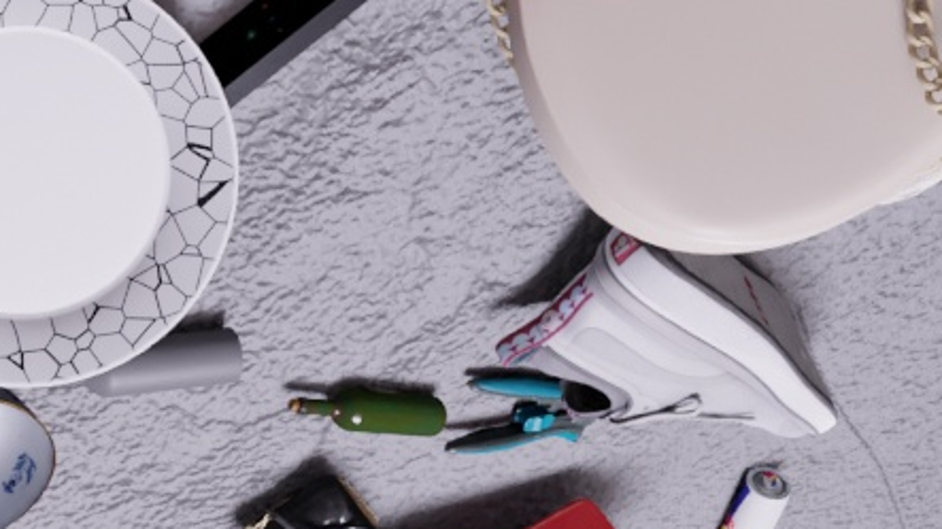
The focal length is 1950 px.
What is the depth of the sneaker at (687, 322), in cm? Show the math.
Edges: (497, 343), (837, 419)
Physical span parallel to the image plane ≈ 20.8 cm
Span in the image = √((837 − 497)² + (419 − 343)²) = 348 px
Depth = focal length × physical span / span in the image = 1950 × 20.8 / 348 = 116.6 cm
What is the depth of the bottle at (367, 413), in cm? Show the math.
Edges: (287, 404), (447, 414)
Physical span parallel to the image plane ≈ 9.2 cm
Span in the image = √((447 − 287)² + (414 − 404)²) = 160 px
Depth = focal length × physical span / span in the image = 1950 × 9.2 / 160 = 112.1 cm
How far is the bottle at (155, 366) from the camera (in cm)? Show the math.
Edges: (88, 380), (243, 357)
Physical span parallel to the image plane ≈ 8.2 cm
Span in the image = √((243 − 88)² + (380 − 357)²) = 157 px
Depth = focal length × physical span / span in the image = 1950 × 8.2 / 157 = 101.8 cm
